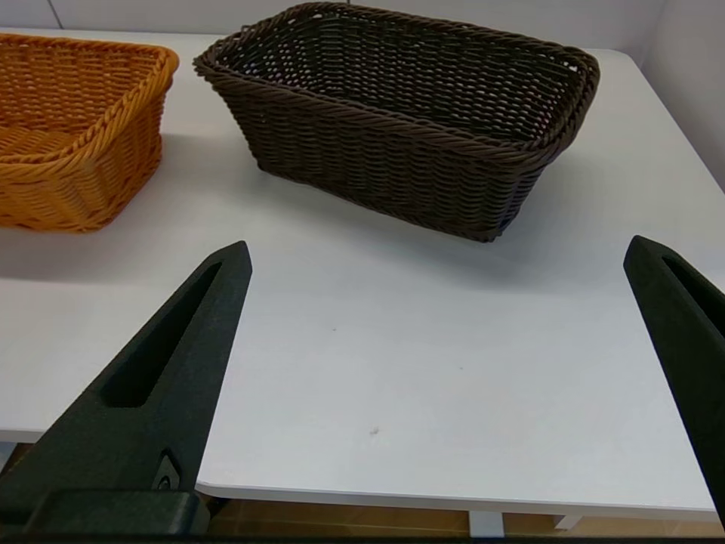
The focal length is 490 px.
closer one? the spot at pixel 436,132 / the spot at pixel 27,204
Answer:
the spot at pixel 436,132
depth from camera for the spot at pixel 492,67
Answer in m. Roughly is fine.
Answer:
about 0.45m
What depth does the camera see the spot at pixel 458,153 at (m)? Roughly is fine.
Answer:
about 0.31m
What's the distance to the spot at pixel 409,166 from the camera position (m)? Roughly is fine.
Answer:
about 0.35m
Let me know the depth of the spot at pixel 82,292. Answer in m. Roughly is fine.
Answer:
about 0.36m
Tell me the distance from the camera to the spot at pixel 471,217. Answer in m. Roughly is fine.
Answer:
about 0.36m
